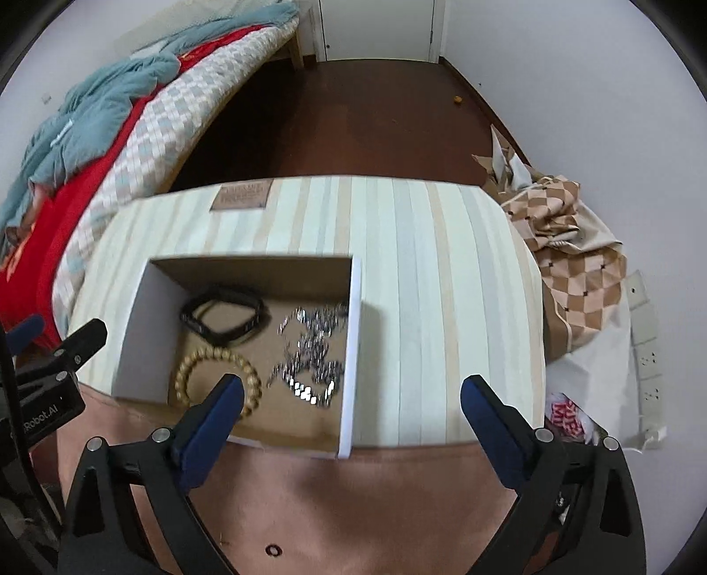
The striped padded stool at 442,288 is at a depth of 0.24 metres.
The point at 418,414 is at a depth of 0.20 metres.
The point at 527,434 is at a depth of 0.06 metres.
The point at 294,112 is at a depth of 1.12 metres.
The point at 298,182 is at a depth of 0.29 metres.
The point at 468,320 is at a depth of 0.22 metres.
